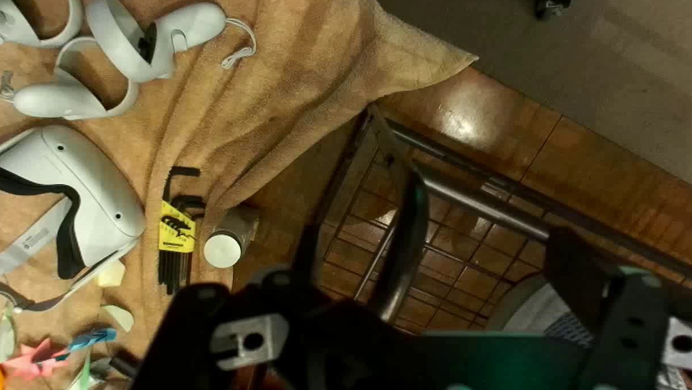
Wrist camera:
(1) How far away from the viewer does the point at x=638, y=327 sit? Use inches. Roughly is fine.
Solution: Looks like 3 in.
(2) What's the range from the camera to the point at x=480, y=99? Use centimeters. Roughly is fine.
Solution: 54 cm from the camera.
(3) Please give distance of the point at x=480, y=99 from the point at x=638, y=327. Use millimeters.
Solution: Around 487 mm, point to point.
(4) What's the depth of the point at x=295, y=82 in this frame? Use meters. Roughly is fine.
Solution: I'd say 0.51 m.
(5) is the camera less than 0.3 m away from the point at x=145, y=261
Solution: no
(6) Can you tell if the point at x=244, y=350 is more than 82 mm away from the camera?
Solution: yes
